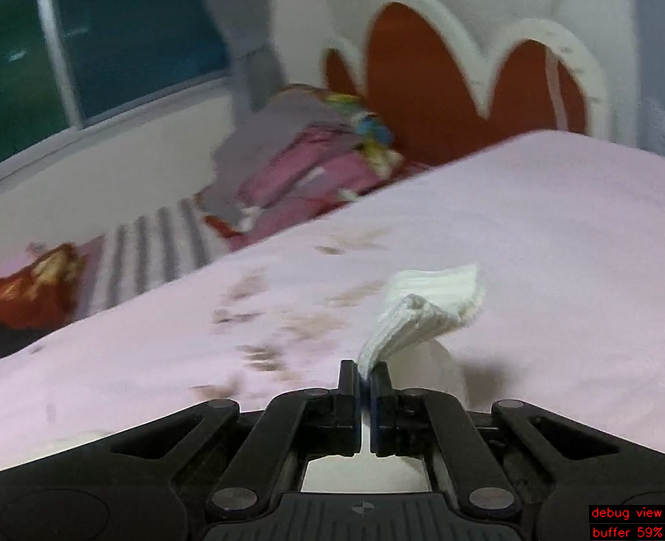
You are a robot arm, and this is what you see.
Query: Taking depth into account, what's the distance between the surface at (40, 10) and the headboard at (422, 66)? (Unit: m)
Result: ~1.61 m.
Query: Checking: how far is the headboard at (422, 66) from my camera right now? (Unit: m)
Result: ~1.13 m.
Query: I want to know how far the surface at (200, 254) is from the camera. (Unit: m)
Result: ~1.30 m.
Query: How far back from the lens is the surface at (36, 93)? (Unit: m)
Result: ~1.42 m.
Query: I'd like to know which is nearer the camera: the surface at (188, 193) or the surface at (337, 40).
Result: The surface at (337, 40).
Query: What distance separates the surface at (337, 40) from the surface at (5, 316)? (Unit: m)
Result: ~1.55 m.
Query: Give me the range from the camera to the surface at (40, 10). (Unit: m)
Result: ~1.29 m.
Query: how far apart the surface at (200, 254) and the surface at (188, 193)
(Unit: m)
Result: ~0.63 m.
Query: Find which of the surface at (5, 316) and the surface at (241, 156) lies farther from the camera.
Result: The surface at (241, 156).
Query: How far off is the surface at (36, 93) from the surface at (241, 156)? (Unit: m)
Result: ~1.01 m.
